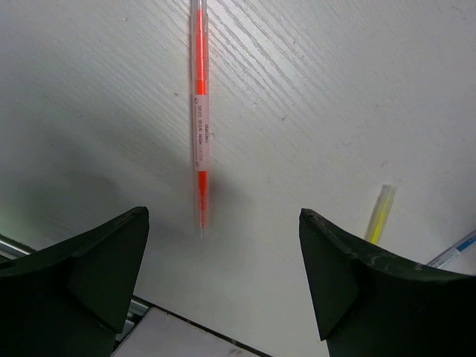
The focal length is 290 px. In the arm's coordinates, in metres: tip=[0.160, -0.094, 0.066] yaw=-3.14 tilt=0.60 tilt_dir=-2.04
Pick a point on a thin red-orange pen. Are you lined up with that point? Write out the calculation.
Thin red-orange pen: pixel (204, 158)
Where the gripper would land if lowered straight down: (201, 180)
Offset right in the picture ≈ 0.002 m
Offset up in the picture ≈ 0.015 m
Picture right, in the arm's axes = (cos(yaw), sin(yaw)) = (cos(-3.14), sin(-3.14)) = (-1.000, -0.002)
Picture up, in the arm's axes = (-sin(yaw), cos(yaw)) = (0.002, -1.000)
Move = offset right × picture right + offset up × picture up = 0.002 × (-1.000, -0.002) + 0.015 × (0.002, -1.000) = (-0.002, -0.015) m
New position = tip + move = (0.160, -0.094) + (-0.002, -0.015) = (0.158, -0.109) m
Length of the move = √((-0.002)² + (-0.015)²) = 0.015 m
Lined up (within 0.02 m)? 0.015 < 0.02, so yes
